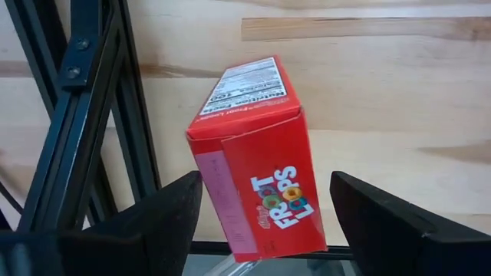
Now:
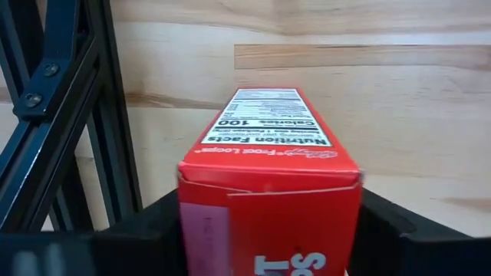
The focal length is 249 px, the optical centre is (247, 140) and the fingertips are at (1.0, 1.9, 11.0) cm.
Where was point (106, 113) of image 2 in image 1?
[126, 84]
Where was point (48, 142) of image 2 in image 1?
[90, 110]
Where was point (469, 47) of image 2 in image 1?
[441, 19]
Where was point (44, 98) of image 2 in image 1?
[82, 70]
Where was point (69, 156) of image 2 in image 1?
[104, 123]
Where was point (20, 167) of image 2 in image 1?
[71, 132]
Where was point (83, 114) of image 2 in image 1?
[112, 85]
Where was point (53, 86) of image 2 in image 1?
[88, 59]
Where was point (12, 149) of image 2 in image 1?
[61, 116]
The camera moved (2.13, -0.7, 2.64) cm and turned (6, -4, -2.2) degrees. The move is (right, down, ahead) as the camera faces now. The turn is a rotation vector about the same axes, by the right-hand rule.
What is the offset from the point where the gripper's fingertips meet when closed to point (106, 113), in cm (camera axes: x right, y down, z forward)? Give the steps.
Match in image 1: (126, 84)
Lens distortion: small
Without the rotation = (126, 84) rotated by (-6, 4, 2.2) degrees = (150, 108)
Disparity in x = 150 − 106 = 44 px
Pixels from centre = 150 − 247 = -97 px
Depth = (focal length × move right − pixels from centre × move ahead) ÷ disparity = (249 × 2.13 − (-97) × 2.64) ÷ 44 = (530.37 − (-256.08)) ÷ 44 = 786.45 ÷ 44 = 17.9 cm
Right of the camera = (x − centre x) × depth ÷ focal length = (106 − 247) × 17.9 ÷ 249 = -10.1 cm
Down from the camera = (y − centre y) × depth ÷ focal length = (113 − 140) × 17.9 ÷ 249 = -1.9 cm
Offset = (right, down, depth) − fingertips = (-10.1, -1.9, 17.9) − (1.0, 1.9, 11.0) = (-11.1, -3.8, 6.9) cm
Between the fingers? no
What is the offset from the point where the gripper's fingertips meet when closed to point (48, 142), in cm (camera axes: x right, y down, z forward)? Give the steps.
Match in image 1: (90, 110)
Lens distortion: small
Without the rotation = (90, 110) rotated by (-6, 4, 2.2) degrees = (115, 132)
Disparity in x = 115 − 48 = 67 px
Pixels from centre = 115 − 247 = -132 px
Depth = (focal length × move right − pixels from centre × move ahead) ÷ disparity = (249 × 2.13 − (-132) × 2.64) ÷ 67 = (530.37 − (-348.48)) ÷ 67 = 878.85 ÷ 67 = 13.1 cm
Right of the camera = (x − centre x) × depth ÷ focal length = (48 − 247) × 13.1 ÷ 249 = -10.5 cm
Down from the camera = (y − centre y) × depth ÷ focal length = (142 − 140) × 13.1 ÷ 249 = 0.1 cm
Offset = (right, down, depth) − fingertips = (-10.5, 0.1, 13.1) − (1.0, 1.9, 11.0) = (-11.5, -1.8, 2.1) cm
Between the fingers? no
